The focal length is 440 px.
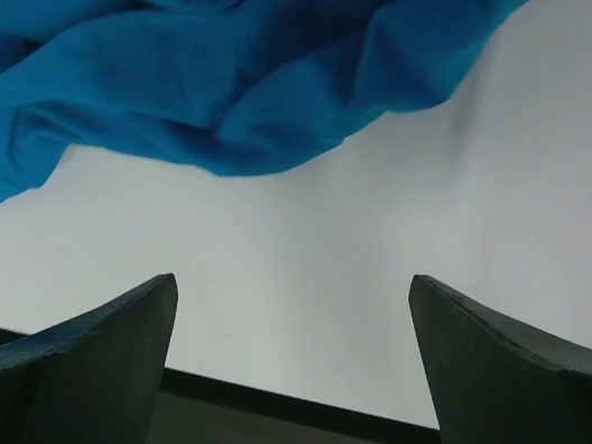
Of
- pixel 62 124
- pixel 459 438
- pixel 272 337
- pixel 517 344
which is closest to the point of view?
pixel 517 344

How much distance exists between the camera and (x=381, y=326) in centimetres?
25.5

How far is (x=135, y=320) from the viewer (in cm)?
11.0

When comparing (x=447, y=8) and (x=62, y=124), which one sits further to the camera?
(x=62, y=124)

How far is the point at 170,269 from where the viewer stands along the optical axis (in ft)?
0.906

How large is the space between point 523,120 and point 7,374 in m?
0.187

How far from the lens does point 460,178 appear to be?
0.646ft

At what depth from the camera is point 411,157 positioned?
0.649 ft

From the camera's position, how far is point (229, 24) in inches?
6.70

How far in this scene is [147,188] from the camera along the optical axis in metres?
0.247

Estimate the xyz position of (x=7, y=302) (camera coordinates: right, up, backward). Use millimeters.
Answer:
(-231, -64, -346)

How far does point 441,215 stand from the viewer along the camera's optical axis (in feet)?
0.685

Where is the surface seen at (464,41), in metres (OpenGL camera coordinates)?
(0.055, 0.060, -0.146)

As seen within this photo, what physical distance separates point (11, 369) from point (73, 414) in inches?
0.86

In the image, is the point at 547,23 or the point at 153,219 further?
the point at 153,219

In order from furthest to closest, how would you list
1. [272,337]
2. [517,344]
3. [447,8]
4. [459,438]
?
[272,337] > [447,8] > [459,438] > [517,344]

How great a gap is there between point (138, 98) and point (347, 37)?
9.3 cm

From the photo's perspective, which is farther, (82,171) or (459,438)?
(82,171)

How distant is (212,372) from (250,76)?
22.6 cm

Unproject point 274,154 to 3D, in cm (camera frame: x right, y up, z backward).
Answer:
(-1.0, 3.1, -20.3)

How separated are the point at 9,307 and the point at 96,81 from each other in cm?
25.4

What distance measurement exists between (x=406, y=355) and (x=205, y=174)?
6.21 inches

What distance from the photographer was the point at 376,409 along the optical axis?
297 mm
